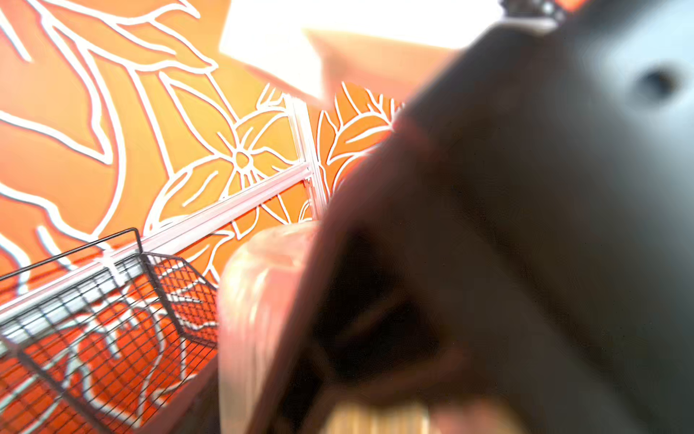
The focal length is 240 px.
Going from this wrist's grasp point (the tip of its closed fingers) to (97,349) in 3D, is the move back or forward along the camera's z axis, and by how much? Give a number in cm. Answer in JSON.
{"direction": "forward", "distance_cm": 17.6}

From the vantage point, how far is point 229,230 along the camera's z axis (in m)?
0.426

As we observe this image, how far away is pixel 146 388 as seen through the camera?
311 mm

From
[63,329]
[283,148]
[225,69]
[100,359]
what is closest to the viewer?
[63,329]

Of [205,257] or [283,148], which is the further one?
[283,148]

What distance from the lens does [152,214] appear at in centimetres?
32.8

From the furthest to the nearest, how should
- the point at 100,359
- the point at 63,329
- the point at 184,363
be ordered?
1. the point at 184,363
2. the point at 100,359
3. the point at 63,329

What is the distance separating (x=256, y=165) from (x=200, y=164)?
4.50 inches

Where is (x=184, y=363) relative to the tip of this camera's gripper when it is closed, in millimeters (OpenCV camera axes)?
(-241, 157, 256)

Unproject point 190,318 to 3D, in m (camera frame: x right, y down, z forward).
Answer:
(-0.234, 0.149, 0.355)

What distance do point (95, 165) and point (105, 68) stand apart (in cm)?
10.7

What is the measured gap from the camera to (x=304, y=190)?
2.068 feet

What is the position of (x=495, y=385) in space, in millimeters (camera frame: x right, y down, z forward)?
(25, 29, 43)

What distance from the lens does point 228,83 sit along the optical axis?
0.431m

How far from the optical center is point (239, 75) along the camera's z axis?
17.83 inches

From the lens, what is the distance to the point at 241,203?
1.435 feet

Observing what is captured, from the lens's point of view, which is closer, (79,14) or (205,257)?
(79,14)

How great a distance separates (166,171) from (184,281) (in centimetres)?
14.8

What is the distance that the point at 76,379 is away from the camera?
0.840 ft

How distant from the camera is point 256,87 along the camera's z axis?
0.487 meters

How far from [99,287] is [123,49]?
26.6cm

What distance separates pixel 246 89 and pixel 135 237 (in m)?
0.303

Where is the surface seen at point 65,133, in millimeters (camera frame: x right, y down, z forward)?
(-301, -75, 256)

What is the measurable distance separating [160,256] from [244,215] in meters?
0.164

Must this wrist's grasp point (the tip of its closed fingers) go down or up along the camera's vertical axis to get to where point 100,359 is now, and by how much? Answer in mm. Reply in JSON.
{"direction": "down", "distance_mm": 106}

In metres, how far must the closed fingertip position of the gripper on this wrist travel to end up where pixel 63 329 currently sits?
0.339

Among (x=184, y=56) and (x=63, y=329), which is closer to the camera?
(x=63, y=329)
